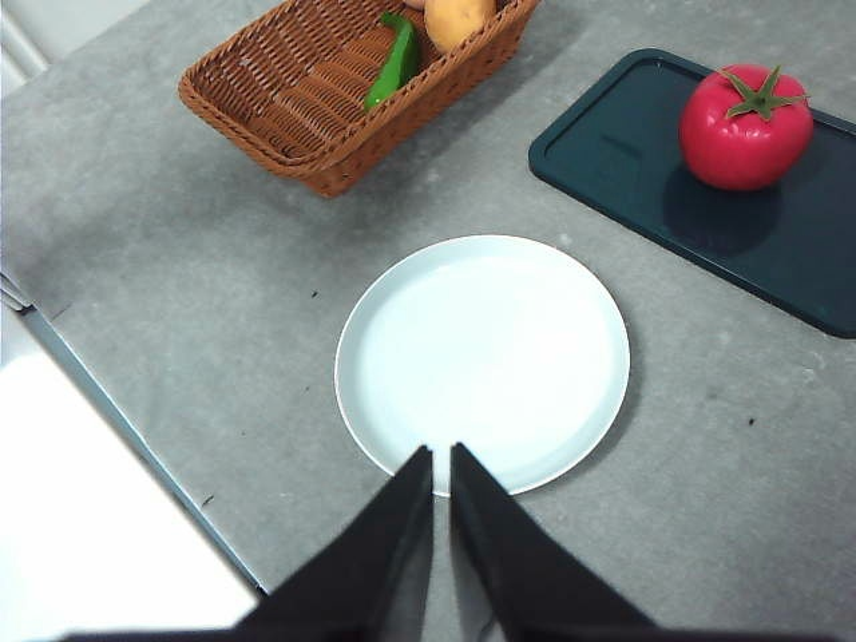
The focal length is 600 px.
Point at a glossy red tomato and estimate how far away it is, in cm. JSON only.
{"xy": [744, 127], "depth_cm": 37.8}
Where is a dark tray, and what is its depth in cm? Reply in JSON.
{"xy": [615, 154], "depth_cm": 46.3}
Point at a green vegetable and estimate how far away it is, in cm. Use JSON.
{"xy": [396, 62], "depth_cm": 51.6}
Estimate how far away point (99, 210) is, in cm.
54.1
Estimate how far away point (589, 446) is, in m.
0.340
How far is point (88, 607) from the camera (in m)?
0.357
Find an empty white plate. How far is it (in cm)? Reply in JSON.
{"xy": [482, 360], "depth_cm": 39.3}
